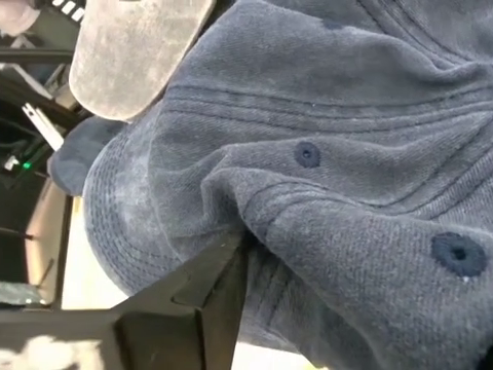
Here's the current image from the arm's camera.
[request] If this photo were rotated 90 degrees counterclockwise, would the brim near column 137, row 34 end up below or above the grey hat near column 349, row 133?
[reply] below
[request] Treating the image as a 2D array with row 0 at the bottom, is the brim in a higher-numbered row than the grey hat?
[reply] yes
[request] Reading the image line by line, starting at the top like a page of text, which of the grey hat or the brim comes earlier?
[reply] the brim
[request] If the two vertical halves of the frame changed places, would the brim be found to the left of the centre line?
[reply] no
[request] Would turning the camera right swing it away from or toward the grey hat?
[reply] toward
